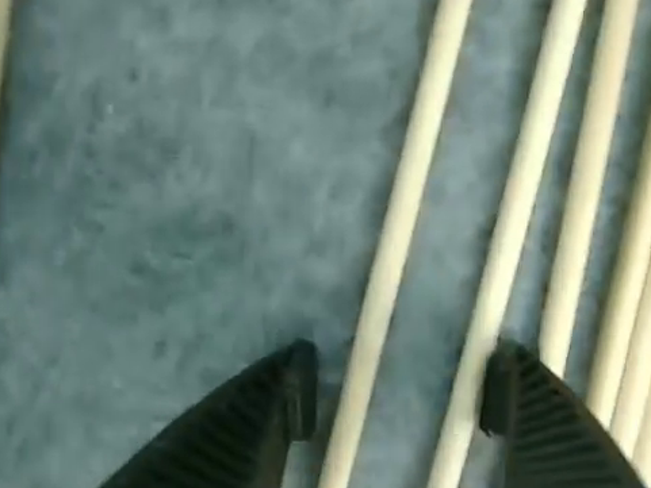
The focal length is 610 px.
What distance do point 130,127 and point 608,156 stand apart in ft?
0.337

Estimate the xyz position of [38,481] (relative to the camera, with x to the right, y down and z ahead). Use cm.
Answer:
(-6.2, 5.2, 13.7)

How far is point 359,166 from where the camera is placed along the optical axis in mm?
132

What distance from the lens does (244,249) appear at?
0.133 m

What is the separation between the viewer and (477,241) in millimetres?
132

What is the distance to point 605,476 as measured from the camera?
0.088 meters

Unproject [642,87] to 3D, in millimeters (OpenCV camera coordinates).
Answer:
(69, -34, 130)

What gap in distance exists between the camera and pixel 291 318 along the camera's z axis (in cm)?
13.4

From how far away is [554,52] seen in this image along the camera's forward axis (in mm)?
127

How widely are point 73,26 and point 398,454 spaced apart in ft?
0.377

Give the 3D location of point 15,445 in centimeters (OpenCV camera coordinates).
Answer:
(-6.7, 4.4, 13.7)

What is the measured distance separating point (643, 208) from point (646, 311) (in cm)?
2.3

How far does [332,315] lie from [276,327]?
12mm

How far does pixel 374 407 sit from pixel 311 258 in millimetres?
36

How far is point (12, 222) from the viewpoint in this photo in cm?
13.4

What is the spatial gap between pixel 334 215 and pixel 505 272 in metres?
0.039

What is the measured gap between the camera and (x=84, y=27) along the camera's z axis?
0.430 feet

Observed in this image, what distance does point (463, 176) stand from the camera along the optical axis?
13.2 centimetres
